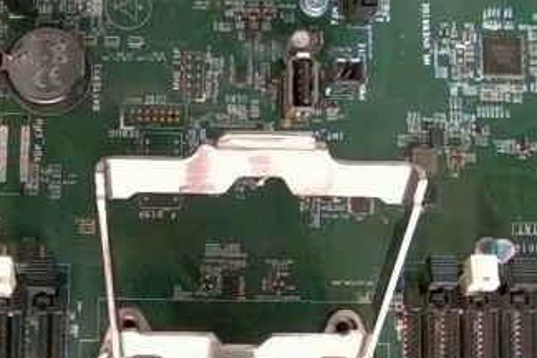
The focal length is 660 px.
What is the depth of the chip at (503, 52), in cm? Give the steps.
Actual size ≈ 1.2 cm
Edge pixels: (503, 33), (503, 75)
Size in the image = 75 - 33 = 42 px
Depth = focal length * actual size / size in the image = 660 * 1.2 / 42 = 18.9 cm
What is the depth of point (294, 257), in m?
0.172
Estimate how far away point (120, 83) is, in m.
0.174
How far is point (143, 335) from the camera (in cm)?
15.7
